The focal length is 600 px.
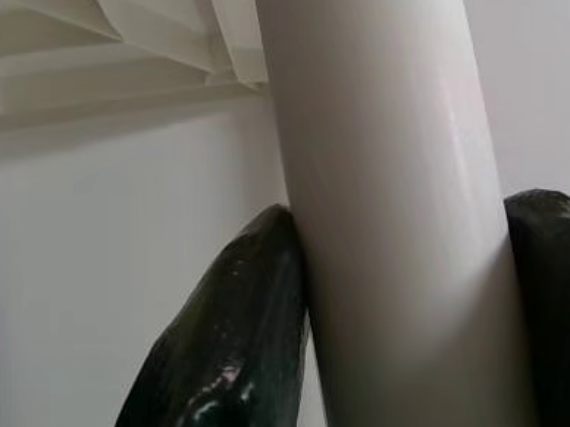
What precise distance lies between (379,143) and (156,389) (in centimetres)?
3.9

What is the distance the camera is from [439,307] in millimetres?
74

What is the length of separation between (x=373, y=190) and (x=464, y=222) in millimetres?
13

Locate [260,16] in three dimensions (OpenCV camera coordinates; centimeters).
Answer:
(-0.4, -3.0, 8.9)

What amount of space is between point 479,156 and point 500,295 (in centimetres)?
1.9

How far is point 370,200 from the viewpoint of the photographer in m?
0.076

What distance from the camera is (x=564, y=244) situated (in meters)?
0.069

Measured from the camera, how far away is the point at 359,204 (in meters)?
0.077

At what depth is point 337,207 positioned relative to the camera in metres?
0.079

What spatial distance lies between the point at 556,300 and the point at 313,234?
3.3cm

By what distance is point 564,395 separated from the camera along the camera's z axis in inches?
2.59

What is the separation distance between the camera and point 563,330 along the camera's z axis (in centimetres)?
6.6

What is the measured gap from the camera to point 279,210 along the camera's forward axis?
0.314 feet

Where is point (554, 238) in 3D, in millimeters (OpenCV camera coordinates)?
(34, 3, 71)

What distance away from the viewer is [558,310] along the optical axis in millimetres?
67

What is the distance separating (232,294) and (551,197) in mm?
50

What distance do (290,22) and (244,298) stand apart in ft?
0.128

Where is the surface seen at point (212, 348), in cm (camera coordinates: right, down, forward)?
(-0.7, 1.4, 6.5)
